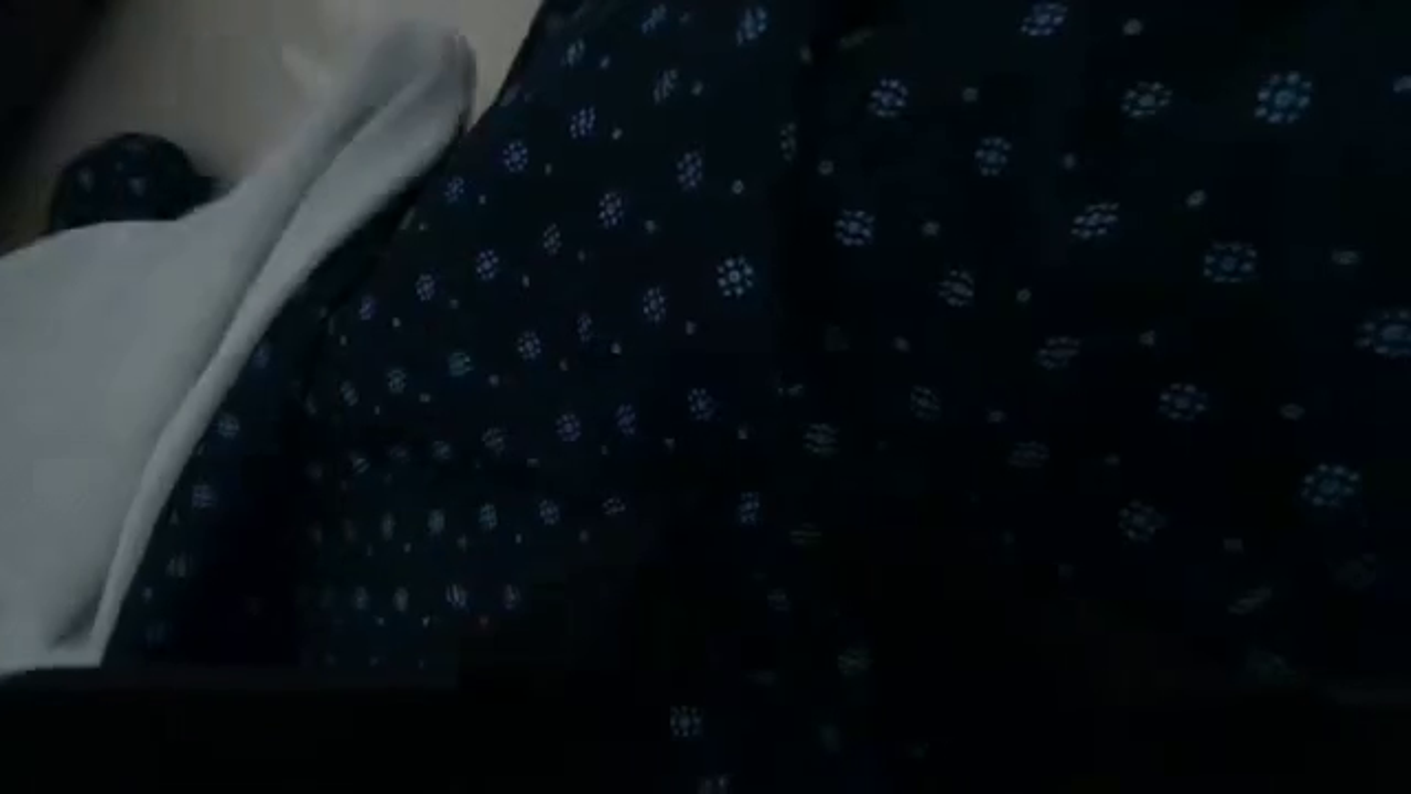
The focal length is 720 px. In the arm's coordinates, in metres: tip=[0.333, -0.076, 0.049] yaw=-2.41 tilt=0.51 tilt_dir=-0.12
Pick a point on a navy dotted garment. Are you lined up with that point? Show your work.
Navy dotted garment: pixel (927, 400)
Spot straight below the gripper: (797, 509)
Offset right in the picture ~ 0.021 m
Offset up in the picture ~ 0.019 m
Picture right, in the arm's axes = (cos(yaw), sin(yaw)) = (cos(-2.41), sin(-2.41)) = (-0.744, -0.668)
Picture up, in the arm's axes = (-sin(yaw), cos(yaw)) = (0.668, -0.744)
Move = offset right * picture right + offset up * picture up = 0.021 * (-0.744, -0.668) + 0.019 * (0.668, -0.744) = (-0.003, -0.028) m
Target = tip + move = (0.333, -0.076) + (-0.003, -0.028) = (0.330, -0.104) m
Distance to move = sqrt((-0.003)**2 + (-0.028)**2) = 0.028 m
Lined up (within 0.02 m)? 0.028 >= 0.02, so no
